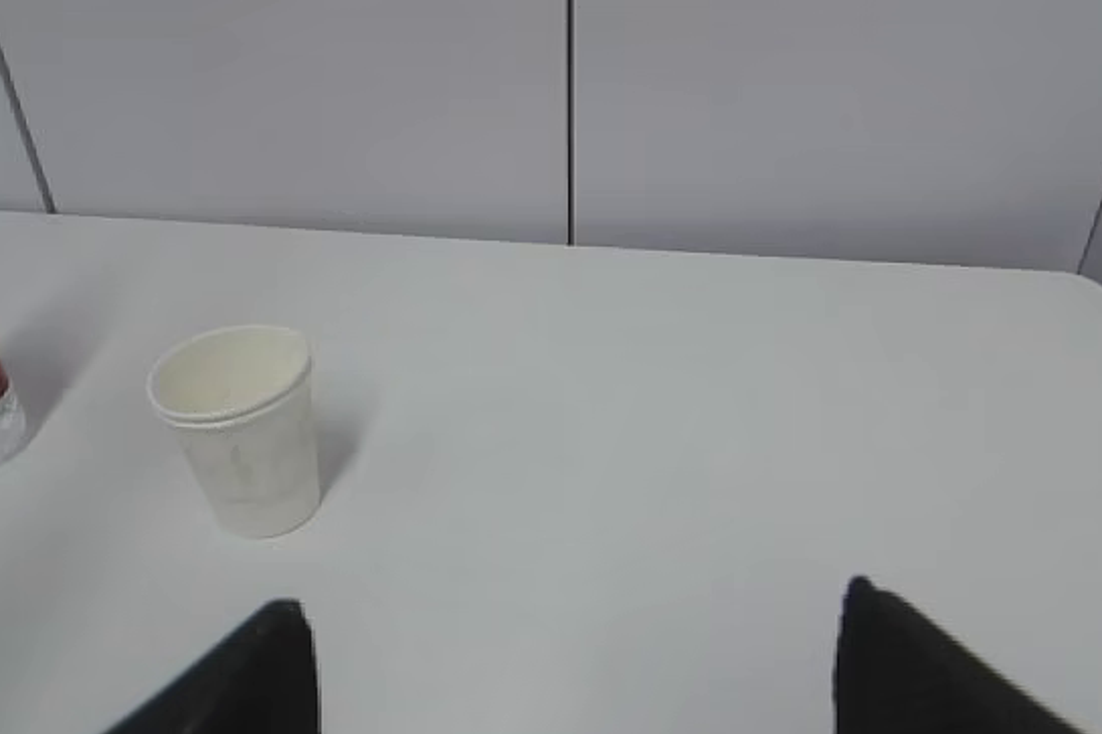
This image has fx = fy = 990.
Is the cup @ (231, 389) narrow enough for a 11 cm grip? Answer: yep
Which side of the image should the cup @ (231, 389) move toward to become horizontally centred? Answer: right
